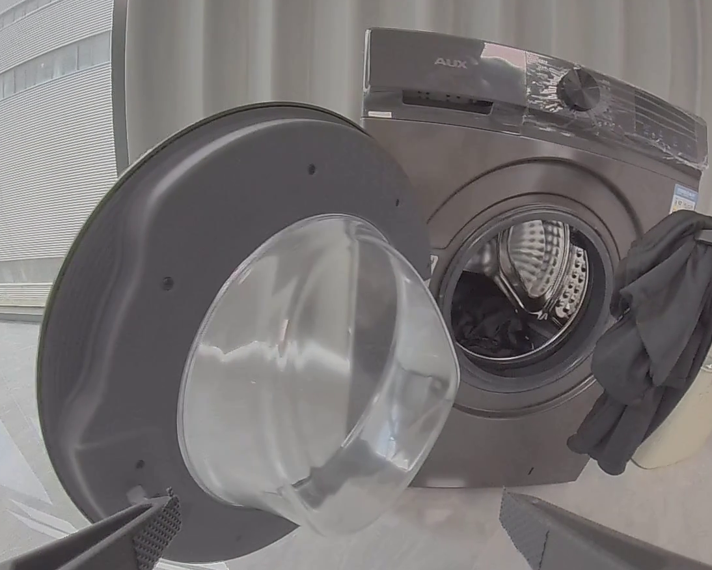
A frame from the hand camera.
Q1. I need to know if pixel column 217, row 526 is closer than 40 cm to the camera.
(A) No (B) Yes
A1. B

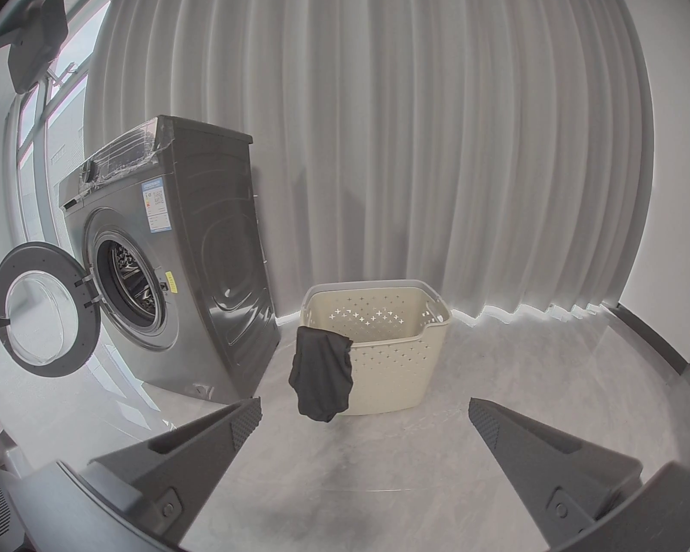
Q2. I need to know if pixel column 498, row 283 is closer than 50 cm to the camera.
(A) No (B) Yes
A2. A

